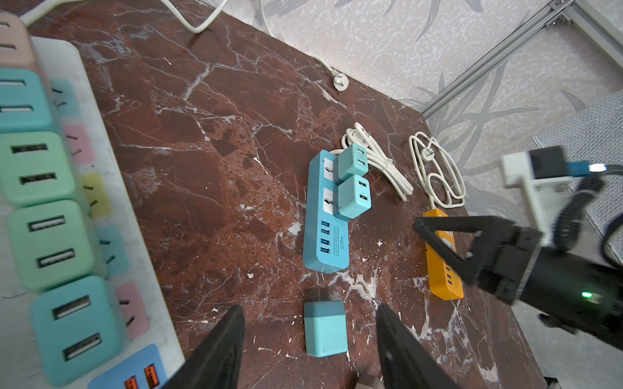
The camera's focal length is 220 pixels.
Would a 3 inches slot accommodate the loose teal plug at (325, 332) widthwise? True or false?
true
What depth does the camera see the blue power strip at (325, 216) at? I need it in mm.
The camera is 278 millimeters from the blue power strip at (325, 216).
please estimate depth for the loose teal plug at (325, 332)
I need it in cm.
Around 22.2 centimeters.
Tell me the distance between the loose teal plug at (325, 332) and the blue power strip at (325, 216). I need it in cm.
It comes to 11.9 centimeters.
